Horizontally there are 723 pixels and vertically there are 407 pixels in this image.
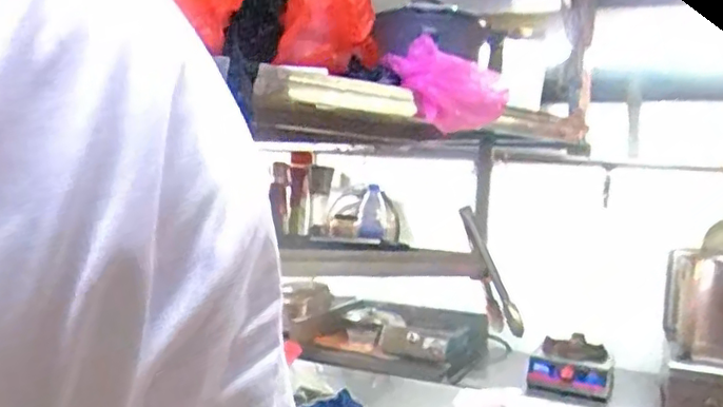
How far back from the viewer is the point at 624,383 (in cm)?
234.3

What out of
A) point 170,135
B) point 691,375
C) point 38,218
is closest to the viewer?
point 38,218

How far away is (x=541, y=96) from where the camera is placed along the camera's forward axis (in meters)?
1.306

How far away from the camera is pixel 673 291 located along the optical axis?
2.354 metres

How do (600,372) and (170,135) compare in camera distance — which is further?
(600,372)

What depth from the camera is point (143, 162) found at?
0.690 ft

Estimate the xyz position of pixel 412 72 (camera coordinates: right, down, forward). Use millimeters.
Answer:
(87, -223, 1124)

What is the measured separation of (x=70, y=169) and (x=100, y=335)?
51 millimetres

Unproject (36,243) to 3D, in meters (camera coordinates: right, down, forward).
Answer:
(-0.094, 0.011, 0.193)

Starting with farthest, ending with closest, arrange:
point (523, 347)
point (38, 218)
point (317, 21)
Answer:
point (523, 347)
point (317, 21)
point (38, 218)

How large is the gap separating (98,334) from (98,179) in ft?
0.155

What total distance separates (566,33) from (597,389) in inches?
54.35

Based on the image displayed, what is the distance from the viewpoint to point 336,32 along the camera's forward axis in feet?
3.534

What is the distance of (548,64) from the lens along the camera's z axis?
1.343m

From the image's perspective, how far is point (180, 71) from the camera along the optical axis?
22.8 cm

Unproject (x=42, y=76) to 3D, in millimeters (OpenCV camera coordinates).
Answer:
(-95, -38, 198)

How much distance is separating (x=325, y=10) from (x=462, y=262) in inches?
24.09

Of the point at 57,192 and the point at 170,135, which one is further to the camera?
the point at 170,135

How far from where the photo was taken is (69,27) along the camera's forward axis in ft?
0.667

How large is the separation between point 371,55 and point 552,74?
41.6 cm

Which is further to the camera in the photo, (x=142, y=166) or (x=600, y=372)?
(x=600, y=372)

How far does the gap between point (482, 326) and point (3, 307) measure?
9.247 feet

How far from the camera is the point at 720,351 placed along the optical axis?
212.4 centimetres
